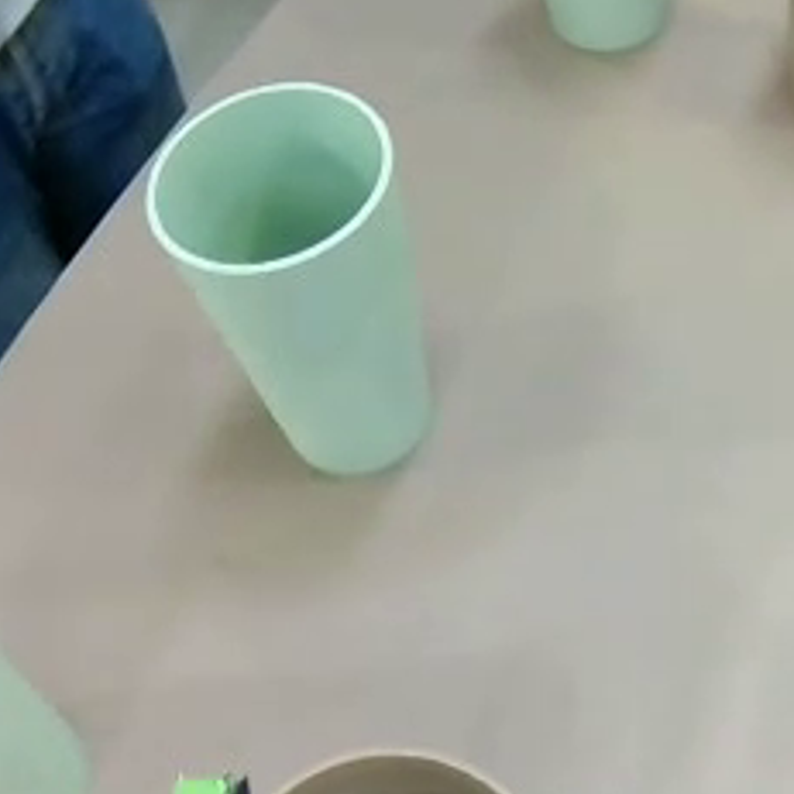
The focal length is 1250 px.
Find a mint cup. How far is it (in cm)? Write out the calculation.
Location: (276, 207)
Edges: (200, 301), (409, 262)
Span in the image = sqrt((409 - 200)^2 + (301 - 262)^2) = 213 px
Actual span: about 7.6 cm
Distance from the camera = focal length * actual span / span in the image = 1250 * 7.6 / 213 = 44.6 cm
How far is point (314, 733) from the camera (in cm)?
47.9
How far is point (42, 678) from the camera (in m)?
0.505
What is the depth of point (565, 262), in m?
0.588
